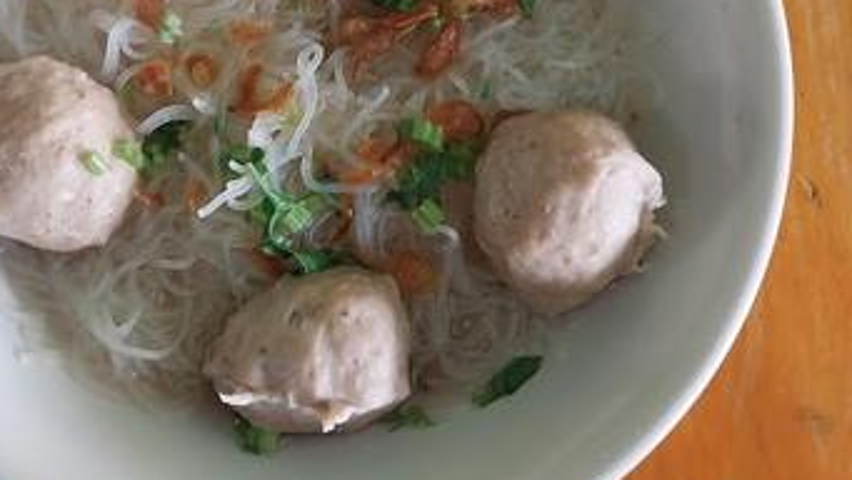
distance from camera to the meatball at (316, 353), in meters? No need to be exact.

About 0.39 meters.

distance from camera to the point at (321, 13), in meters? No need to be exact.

About 0.44 meters.

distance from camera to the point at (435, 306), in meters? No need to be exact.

About 0.43 meters.

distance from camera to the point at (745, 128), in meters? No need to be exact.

About 0.40 meters.

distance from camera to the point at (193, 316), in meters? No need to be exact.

About 0.43 meters.

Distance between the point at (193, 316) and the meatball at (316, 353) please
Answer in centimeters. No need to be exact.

Roughly 5 centimeters in a straight line.

